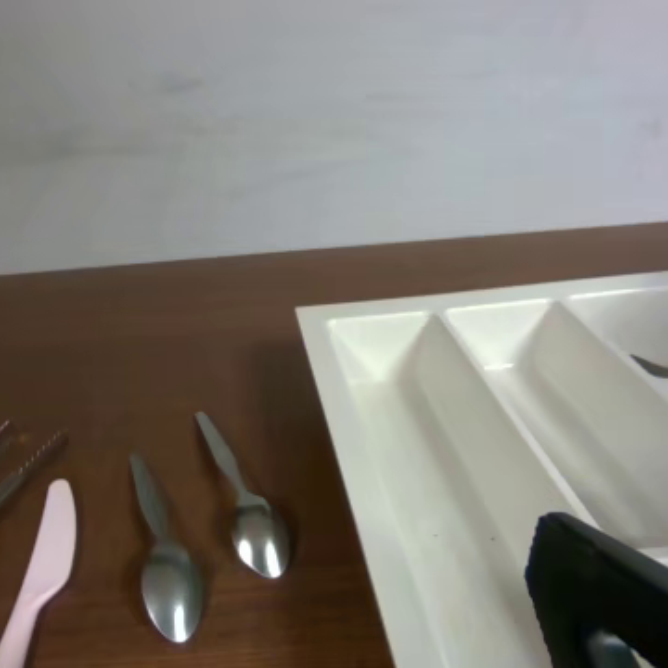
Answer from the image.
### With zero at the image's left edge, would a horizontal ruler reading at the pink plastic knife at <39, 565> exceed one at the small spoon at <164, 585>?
no

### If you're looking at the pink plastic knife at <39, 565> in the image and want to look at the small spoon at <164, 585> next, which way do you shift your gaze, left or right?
right

